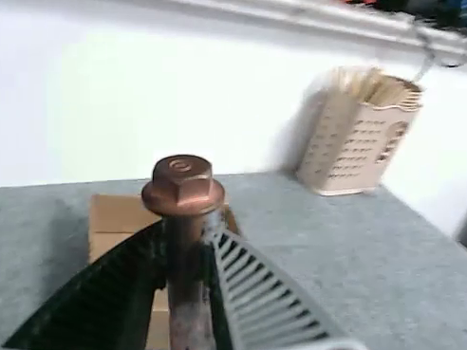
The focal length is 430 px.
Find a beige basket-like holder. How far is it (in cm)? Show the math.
Location: (357, 134)
Opposite edges: (322, 194), (388, 75)
Span in the image = √((388 − 322)² + (194 − 75)²) = 136 px
Actual span ≈ 21.0 cm
Depth = focal length × actual span ÷ span in the image = 430 × 21.0 ÷ 136 = 66.4 cm
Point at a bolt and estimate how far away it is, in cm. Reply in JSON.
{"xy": [183, 270], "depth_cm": 11.4}
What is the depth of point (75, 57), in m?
0.462
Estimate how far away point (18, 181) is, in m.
0.509
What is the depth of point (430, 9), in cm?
71.7
